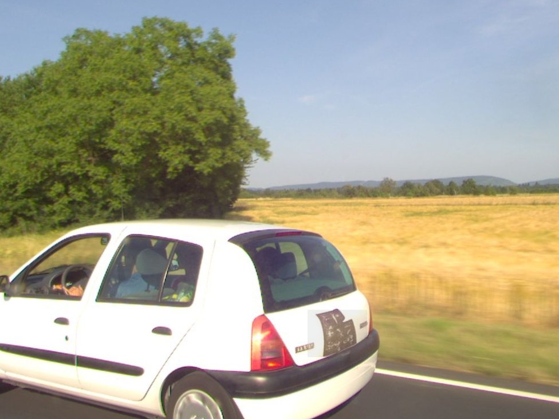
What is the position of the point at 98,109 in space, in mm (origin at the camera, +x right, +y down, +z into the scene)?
(-8215, -4376, 25851)

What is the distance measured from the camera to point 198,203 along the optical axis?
37607 millimetres

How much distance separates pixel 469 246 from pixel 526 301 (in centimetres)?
992

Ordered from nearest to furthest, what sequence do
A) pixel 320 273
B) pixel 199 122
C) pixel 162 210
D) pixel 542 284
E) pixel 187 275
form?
pixel 320 273, pixel 187 275, pixel 542 284, pixel 199 122, pixel 162 210

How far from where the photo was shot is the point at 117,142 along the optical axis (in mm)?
26597

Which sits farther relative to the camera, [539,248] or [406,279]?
[539,248]

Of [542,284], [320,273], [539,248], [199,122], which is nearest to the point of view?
[320,273]

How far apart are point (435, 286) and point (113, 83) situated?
20272 millimetres

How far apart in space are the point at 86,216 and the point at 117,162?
3938 mm

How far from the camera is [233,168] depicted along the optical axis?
29.8 meters

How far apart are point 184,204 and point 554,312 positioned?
27174 mm

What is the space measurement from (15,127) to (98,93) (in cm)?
522

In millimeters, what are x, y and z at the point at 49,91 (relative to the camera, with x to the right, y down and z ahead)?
(-12309, -6051, 30543)

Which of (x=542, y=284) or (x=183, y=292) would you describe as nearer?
(x=183, y=292)

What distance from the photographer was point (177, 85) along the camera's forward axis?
89.7ft

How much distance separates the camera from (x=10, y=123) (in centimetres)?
3074

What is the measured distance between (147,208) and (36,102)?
780 centimetres

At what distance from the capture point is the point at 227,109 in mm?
28370

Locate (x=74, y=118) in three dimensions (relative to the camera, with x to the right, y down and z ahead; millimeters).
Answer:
(-9586, -4106, 26591)

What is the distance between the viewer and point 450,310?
348 inches

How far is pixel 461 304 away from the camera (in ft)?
29.1

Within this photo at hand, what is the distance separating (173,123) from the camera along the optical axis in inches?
1005

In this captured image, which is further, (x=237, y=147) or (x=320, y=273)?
(x=237, y=147)
